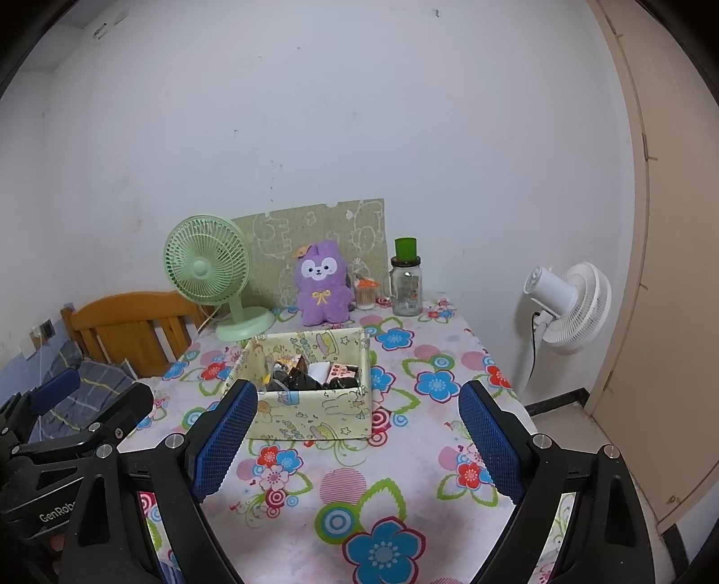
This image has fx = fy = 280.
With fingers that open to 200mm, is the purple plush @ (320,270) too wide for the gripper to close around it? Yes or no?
no
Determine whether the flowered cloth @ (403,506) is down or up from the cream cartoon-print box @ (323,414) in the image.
down
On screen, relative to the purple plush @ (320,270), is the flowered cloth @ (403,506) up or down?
down
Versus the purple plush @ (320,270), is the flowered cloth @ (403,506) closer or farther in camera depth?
closer
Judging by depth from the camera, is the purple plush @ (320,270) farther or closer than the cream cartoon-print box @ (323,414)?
farther
